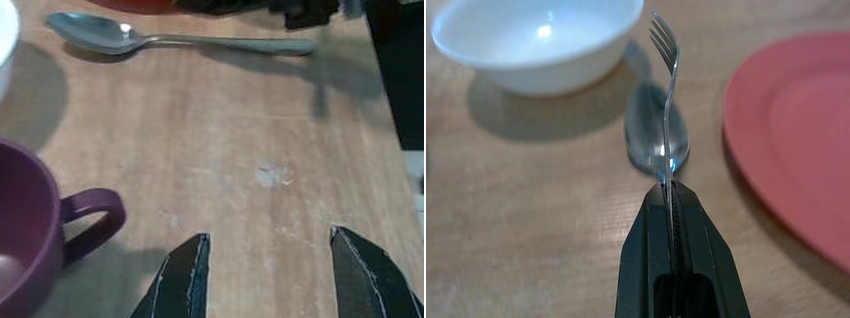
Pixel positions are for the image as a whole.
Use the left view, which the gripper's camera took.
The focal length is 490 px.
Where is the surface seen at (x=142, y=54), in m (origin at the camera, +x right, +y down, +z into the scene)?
(-0.050, -0.074, 0.358)

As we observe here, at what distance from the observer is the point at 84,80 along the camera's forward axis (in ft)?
1.113

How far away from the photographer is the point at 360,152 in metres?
0.299

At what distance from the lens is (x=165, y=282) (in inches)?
3.32

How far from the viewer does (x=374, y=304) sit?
0.079 m

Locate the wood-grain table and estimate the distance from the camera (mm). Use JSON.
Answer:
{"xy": [227, 109], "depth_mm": 323}

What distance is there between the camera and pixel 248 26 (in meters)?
0.381

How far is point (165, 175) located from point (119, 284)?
7.1 centimetres

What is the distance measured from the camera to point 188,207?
0.893 ft

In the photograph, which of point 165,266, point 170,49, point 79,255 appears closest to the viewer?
point 165,266

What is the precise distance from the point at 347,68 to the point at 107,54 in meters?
0.172

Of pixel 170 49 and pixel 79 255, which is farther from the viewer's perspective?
pixel 170 49

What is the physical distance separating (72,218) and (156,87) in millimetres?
143

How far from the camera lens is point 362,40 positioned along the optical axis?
1.219ft

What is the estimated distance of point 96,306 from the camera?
9.28 inches

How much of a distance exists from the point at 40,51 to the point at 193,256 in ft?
1.008

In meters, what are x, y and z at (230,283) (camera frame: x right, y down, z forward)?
(0.009, 0.062, 0.243)

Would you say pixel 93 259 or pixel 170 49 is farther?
pixel 170 49
